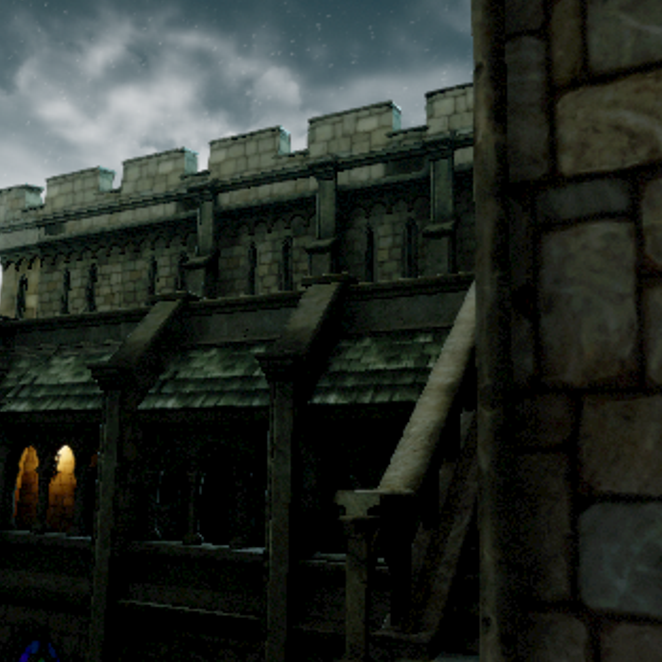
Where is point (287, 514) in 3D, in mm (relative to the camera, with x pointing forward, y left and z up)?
(10296, 668, -2843)

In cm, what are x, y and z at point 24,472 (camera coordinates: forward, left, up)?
(1904, 871, -405)

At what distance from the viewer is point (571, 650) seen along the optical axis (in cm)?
189

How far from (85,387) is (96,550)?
325 centimetres

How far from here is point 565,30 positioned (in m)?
2.27

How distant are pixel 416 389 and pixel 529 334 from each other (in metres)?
8.34

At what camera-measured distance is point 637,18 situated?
2179 mm

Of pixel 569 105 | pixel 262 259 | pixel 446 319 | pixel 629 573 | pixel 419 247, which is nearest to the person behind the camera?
pixel 629 573

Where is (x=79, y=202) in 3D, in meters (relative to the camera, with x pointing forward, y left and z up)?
(20.16, 7.41, 3.73)

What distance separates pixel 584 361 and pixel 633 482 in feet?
1.22

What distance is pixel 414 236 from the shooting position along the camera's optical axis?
615 inches

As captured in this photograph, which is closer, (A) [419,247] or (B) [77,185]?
(A) [419,247]

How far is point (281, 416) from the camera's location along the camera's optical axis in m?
10.7

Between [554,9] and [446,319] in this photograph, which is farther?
[446,319]

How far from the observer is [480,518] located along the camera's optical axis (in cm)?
204

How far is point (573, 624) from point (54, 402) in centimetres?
1288

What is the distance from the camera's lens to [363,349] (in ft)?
38.2

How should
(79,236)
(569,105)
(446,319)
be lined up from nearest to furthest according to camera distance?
(569,105) < (446,319) < (79,236)

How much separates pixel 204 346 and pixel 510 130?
11.5 meters

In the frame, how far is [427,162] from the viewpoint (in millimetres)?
15626

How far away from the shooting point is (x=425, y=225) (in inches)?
613

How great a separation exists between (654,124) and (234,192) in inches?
643

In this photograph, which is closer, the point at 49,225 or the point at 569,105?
the point at 569,105
